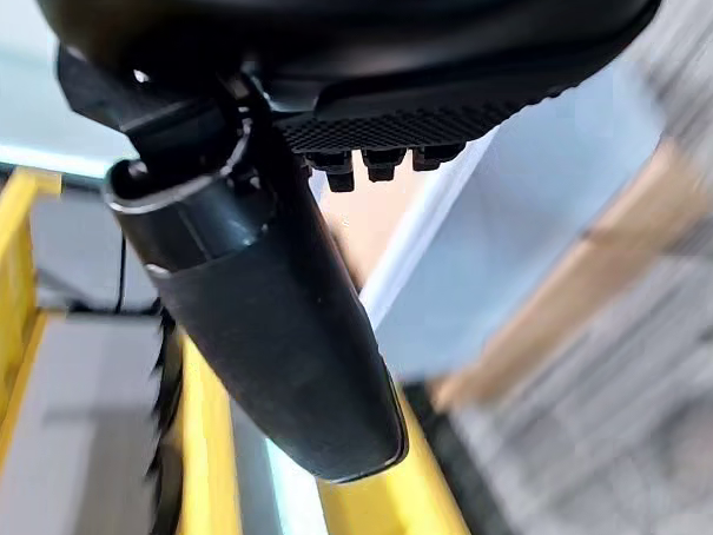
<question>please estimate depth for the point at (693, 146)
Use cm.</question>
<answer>~53.6 cm</answer>
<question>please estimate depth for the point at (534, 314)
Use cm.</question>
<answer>~49.9 cm</answer>
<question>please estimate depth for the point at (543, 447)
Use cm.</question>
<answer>~66.5 cm</answer>
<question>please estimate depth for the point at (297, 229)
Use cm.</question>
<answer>~6.3 cm</answer>
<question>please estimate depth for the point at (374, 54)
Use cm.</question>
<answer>~4.7 cm</answer>
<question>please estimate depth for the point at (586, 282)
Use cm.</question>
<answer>~49.8 cm</answer>
